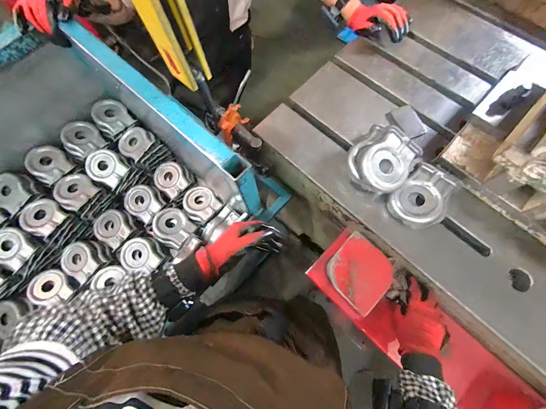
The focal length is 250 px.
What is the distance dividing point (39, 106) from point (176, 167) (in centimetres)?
37.9

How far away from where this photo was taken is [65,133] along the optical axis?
745 millimetres

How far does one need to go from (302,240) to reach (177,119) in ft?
3.211

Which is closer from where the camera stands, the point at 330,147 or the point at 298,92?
the point at 330,147

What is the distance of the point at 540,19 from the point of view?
642 mm

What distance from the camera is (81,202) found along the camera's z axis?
704 mm

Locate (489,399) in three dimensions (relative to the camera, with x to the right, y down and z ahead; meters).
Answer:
(0.429, 0.387, 0.492)

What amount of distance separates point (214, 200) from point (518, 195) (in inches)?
28.08

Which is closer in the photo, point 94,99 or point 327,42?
point 94,99

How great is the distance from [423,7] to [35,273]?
51.96 inches

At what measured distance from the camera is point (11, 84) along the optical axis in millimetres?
598

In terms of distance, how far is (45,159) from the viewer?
2.417 feet

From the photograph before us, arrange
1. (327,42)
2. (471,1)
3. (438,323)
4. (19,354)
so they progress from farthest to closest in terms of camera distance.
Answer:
(327,42), (471,1), (438,323), (19,354)

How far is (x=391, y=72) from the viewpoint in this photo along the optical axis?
0.634m

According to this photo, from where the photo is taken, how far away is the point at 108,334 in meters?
0.325

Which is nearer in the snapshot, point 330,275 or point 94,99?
point 330,275

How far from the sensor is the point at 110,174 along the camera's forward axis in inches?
28.79

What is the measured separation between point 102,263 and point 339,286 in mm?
658

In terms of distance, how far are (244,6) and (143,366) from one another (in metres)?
0.974

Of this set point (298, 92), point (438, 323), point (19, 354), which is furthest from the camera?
point (298, 92)

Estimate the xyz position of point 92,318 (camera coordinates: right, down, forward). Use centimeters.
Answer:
(-24.1, 15.2, 33.1)

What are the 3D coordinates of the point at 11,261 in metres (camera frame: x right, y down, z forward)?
(-0.703, 0.153, 0.668)

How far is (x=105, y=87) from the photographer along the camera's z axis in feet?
2.452
